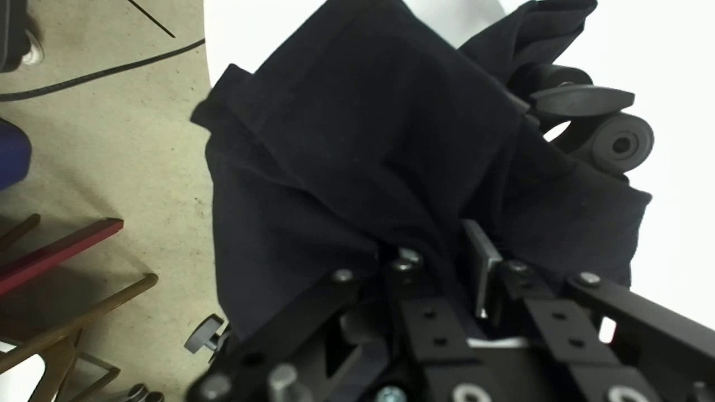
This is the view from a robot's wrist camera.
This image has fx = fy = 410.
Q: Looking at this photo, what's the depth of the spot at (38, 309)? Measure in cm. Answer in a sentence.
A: Relative to the camera, the spot at (38, 309) sits at a depth of 158.4 centimetres.
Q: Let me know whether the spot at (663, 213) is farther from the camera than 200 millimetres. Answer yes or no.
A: yes
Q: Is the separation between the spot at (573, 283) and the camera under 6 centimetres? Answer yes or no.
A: no
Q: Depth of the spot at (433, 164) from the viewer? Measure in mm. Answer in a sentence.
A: In camera coordinates, the spot at (433, 164) has a depth of 151 millimetres.
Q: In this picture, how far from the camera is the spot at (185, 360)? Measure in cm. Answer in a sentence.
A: The estimated depth of the spot at (185, 360) from the camera is 158.8 centimetres.
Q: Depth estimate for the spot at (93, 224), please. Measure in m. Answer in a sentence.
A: The spot at (93, 224) sits 1.380 metres from the camera.
